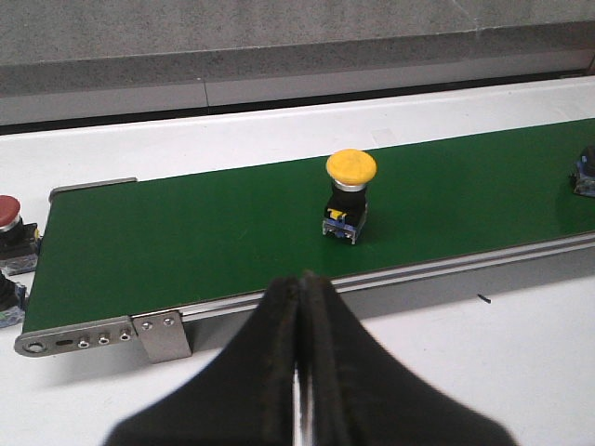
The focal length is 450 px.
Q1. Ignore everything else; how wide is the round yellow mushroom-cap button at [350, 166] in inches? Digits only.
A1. 1.5

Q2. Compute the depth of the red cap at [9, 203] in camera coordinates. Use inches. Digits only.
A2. 16.1

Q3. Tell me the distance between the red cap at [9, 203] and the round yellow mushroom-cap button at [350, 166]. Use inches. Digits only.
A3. 12.0

